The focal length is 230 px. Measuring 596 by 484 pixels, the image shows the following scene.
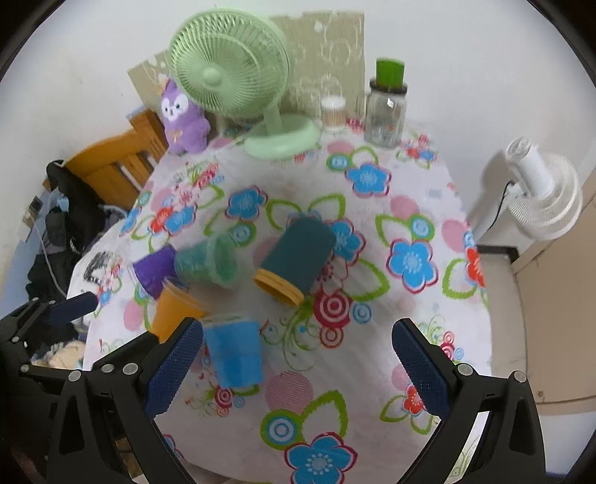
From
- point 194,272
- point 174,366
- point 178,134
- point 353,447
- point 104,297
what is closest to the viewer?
point 174,366

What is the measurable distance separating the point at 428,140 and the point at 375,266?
1.206 feet

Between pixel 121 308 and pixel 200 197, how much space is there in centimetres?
27.0

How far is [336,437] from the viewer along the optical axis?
205 mm

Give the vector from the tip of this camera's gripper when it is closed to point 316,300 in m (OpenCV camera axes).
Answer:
(0.025, 0.023, 0.164)

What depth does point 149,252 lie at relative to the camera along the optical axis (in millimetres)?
375

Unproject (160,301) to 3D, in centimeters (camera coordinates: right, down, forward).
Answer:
(-17.6, 6.0, 25.5)

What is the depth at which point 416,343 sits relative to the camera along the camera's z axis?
0.08 meters

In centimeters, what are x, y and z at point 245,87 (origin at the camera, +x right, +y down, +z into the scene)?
(-7.5, -24.5, 26.5)

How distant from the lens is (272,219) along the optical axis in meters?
0.36

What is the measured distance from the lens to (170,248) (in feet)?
1.00

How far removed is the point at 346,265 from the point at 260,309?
0.13 metres

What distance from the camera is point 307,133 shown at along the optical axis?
443mm

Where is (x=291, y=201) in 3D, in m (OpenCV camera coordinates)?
(-0.009, -0.089, 0.378)

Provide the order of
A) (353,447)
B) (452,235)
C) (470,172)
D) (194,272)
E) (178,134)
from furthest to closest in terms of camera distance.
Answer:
(470,172)
(178,134)
(452,235)
(194,272)
(353,447)

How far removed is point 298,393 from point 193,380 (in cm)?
14.4

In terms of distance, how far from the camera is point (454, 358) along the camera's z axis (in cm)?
22.4

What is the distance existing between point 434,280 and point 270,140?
1.342 ft

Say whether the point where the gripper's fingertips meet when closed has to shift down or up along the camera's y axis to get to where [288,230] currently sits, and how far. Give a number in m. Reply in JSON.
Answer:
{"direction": "up", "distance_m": 0.067}

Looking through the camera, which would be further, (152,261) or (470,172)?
(470,172)

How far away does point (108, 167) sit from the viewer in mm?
607

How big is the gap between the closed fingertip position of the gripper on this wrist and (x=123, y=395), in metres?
0.10

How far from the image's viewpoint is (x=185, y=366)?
0.09 meters

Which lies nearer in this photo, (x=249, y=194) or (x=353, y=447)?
(x=353, y=447)

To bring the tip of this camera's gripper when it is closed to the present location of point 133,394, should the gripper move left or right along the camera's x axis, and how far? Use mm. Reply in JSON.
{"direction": "left", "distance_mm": 54}

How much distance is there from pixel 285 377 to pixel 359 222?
9.60 inches
